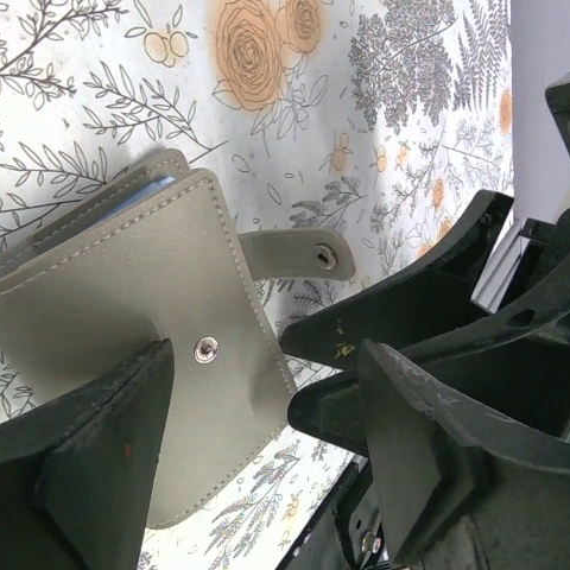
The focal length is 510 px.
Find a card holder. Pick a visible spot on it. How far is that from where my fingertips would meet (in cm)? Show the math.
Where the fingertips would meet: pixel (268, 355), depth ≈ 14.9 cm
Card holder: pixel (134, 278), depth ≈ 14.0 cm
Ahead = object depth - fingertip depth = 14.0 - 14.9 = -0.9 cm
Right of the fingertips ≈ -3.6 cm
Down from the fingertips ≈ -2.2 cm
Distance = sqrt(ahead^2 + right^2 + down^2) = sqrt((-0.9)^2 + (-3.6)^2 + (-2.2)^2) = 4.3 cm
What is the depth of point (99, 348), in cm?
14.0
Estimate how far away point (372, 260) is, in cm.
30.4
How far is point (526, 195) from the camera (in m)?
0.539
